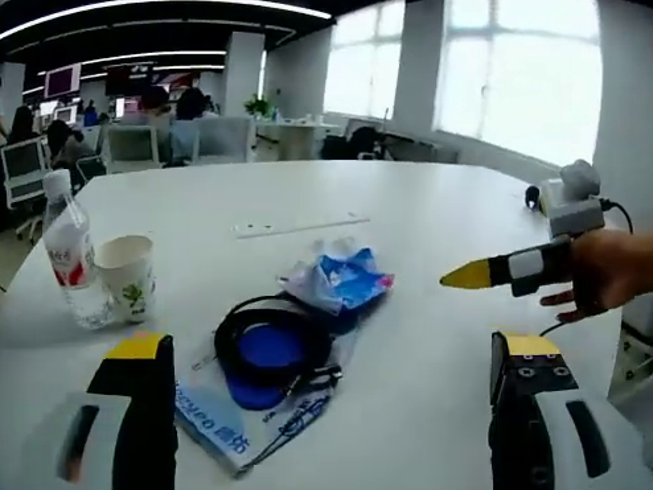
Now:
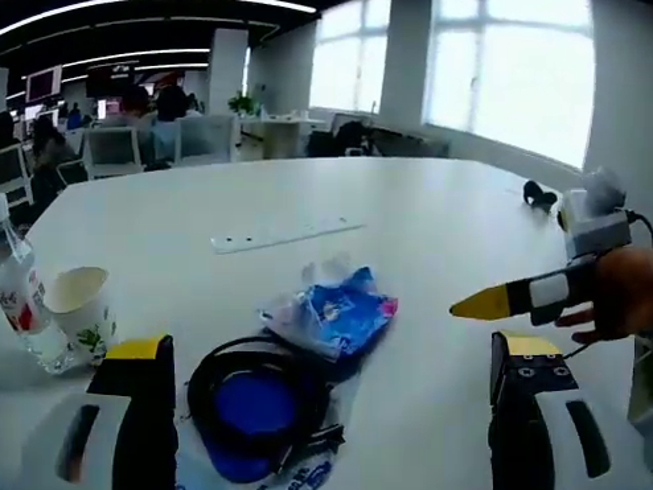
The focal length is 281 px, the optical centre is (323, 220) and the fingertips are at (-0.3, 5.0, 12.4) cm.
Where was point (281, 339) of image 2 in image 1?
[295, 298]
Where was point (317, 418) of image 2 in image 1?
[321, 359]
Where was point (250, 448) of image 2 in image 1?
[264, 379]
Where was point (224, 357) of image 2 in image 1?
[245, 312]
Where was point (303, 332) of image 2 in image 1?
[313, 290]
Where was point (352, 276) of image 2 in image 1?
[355, 255]
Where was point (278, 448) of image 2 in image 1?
[287, 377]
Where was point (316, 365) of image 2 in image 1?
[322, 322]
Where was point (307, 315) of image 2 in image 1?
[316, 275]
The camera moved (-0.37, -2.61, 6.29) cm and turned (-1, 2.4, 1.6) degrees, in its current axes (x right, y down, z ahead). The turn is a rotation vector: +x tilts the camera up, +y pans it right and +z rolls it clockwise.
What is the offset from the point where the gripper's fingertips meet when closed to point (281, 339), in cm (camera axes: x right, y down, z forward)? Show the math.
Same point in image 1: (295, 298)
Lens distortion: too large to triangulate
Estimated depth ≈ 23.7 cm
Right of the camera ≈ -3.7 cm
Down from the camera ≈ 10.8 cm
Offset = (right, down, depth) − fingertips = (-3.7, 10.8, 23.7) − (-0.3, 5.0, 12.4) = (-3.4, 5.8, 11.3) cm
Between the fingers? no
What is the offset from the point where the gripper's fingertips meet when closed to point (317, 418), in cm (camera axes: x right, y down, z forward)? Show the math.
Same point in image 1: (321, 359)
Lens distortion: too large to triangulate
Estimated depth ≈ 17.0 cm
Right of the camera ≈ -0.4 cm
Down from the camera ≈ 14.6 cm
Offset = (right, down, depth) − fingertips = (-0.4, 14.6, 17.0) − (-0.3, 5.0, 12.4) = (-0.1, 9.6, 4.6) cm
Between the fingers? no
